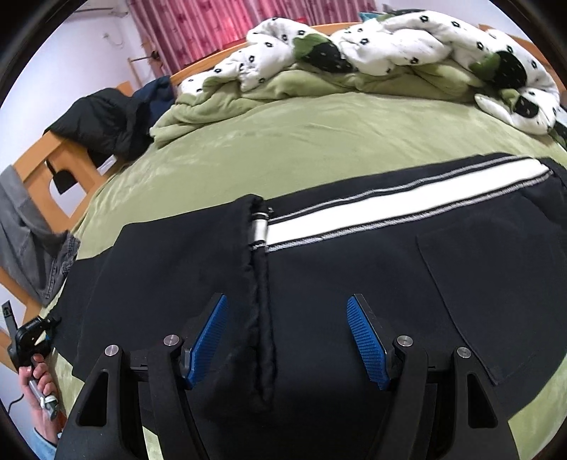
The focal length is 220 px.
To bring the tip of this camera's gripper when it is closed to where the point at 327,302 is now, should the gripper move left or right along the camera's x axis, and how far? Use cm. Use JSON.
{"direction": "right", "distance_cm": 2.9}

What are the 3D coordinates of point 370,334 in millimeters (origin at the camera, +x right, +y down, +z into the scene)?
(35, 39, 82)

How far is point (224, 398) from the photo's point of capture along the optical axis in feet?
0.390

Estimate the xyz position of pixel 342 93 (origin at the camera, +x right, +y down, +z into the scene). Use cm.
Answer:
(16.0, -43.4, 51.9)

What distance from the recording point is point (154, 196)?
1.320 feet

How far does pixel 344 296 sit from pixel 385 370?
9.5cm

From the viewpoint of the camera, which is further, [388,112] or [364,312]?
[388,112]

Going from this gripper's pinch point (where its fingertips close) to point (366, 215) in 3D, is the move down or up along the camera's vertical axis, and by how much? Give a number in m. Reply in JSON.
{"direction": "up", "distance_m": 0.061}

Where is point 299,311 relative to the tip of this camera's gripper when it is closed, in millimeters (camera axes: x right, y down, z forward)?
(8, 16, 28)

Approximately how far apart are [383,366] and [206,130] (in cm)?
73.4

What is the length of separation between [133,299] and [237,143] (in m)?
0.380

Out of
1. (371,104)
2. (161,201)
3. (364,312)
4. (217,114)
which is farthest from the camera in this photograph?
(217,114)

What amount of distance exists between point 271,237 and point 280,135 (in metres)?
0.281

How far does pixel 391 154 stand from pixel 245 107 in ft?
1.716

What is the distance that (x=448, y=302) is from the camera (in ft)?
0.417

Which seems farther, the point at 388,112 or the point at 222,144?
the point at 222,144

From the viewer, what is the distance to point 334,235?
0.193m

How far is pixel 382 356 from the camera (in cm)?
6.8

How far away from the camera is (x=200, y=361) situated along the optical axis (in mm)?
70

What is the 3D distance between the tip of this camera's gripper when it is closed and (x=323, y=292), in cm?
4.3

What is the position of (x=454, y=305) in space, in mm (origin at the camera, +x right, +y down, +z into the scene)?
(125, 48, 124)

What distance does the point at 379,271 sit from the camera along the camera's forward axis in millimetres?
162

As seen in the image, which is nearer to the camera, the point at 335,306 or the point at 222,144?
the point at 335,306

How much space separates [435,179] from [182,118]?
786 mm

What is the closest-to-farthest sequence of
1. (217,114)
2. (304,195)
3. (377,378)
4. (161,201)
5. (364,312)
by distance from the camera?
(377,378), (364,312), (304,195), (161,201), (217,114)

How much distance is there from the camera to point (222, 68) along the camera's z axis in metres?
0.508

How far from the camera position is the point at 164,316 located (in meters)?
0.172
